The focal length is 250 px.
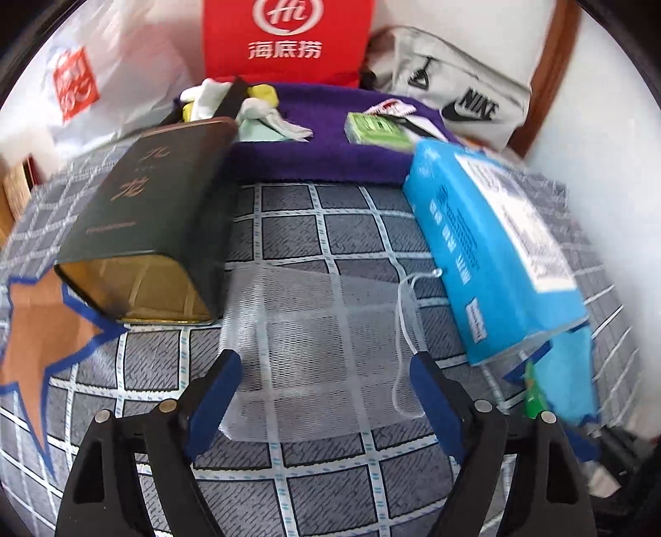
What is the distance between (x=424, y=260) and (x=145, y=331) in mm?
184

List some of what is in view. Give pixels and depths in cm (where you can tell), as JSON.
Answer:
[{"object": "white mesh pouch", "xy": [318, 342]}, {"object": "dark tin", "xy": [152, 218], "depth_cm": 7.8}, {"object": "checked bedspread", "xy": [288, 488], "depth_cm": 8.6}, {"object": "blue tissue pack", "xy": [492, 248], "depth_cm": 10.8}]

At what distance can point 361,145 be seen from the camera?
0.17m

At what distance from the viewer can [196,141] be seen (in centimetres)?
11.1

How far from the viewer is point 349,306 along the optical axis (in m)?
0.14

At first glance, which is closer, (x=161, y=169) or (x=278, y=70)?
(x=161, y=169)

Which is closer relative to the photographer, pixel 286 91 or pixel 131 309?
pixel 131 309

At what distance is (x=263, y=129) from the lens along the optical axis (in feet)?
0.66

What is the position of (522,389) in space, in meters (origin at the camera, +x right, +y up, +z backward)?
(0.130, -0.068, -0.120)

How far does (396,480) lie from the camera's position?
92mm

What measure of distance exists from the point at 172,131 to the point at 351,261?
0.15 meters

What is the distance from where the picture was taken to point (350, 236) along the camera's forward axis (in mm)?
169

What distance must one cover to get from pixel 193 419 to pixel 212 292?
6.8cm

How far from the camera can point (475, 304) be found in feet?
0.41

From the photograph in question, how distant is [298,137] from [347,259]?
14.2 centimetres

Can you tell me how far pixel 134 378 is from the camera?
99mm

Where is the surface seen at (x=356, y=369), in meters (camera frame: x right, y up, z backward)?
(0.015, -0.041, -0.122)

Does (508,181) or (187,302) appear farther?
(508,181)
